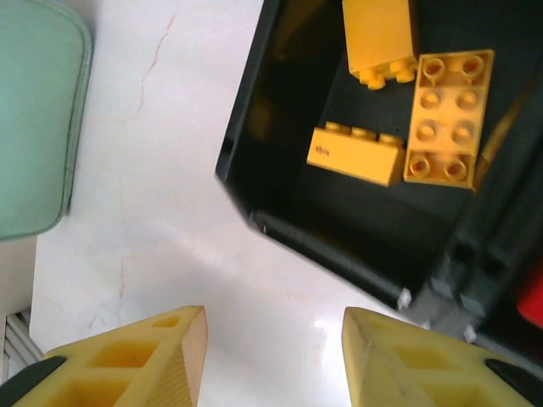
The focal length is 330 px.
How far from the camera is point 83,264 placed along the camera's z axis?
0.404m

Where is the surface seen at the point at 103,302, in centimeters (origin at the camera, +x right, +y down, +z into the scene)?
(-19.4, 11.6, 38.7)

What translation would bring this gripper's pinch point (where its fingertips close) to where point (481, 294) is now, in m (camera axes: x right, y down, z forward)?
(0.071, -0.003, 0.018)

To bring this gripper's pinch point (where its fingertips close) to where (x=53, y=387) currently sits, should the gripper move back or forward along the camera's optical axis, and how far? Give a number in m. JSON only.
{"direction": "back", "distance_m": 0.039}

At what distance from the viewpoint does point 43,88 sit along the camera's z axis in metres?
0.333

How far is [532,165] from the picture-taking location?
4.05 inches

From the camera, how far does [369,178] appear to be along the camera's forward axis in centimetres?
17.4

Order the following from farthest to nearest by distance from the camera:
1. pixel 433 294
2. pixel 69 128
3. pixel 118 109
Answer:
1. pixel 69 128
2. pixel 118 109
3. pixel 433 294

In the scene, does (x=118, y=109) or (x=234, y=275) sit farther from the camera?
(x=118, y=109)

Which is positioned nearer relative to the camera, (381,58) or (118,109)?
(381,58)

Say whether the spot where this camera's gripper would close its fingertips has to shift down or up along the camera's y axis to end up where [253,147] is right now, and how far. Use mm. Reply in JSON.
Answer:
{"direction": "up", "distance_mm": 63}

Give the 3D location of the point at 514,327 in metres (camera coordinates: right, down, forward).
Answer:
(0.107, 0.054, 0.144)

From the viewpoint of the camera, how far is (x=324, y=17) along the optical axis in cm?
17.5

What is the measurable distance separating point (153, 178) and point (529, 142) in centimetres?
28.9

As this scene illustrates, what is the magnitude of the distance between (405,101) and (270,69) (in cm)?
8.4

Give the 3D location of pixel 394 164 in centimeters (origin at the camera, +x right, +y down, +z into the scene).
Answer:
(6.3, -2.0, 16.8)

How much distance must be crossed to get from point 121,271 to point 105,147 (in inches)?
5.36

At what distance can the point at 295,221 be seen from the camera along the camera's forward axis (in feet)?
0.654

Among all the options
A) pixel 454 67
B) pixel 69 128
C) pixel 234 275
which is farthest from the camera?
pixel 69 128

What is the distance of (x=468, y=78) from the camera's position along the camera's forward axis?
15.3 cm

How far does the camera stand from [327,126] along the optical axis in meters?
0.187

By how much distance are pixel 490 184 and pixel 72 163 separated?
41.6cm

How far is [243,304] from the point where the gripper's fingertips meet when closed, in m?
0.186

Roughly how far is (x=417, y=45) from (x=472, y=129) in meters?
0.053

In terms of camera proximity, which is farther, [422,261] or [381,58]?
[422,261]

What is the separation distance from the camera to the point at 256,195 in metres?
0.197

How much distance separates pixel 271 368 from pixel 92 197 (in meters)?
0.273
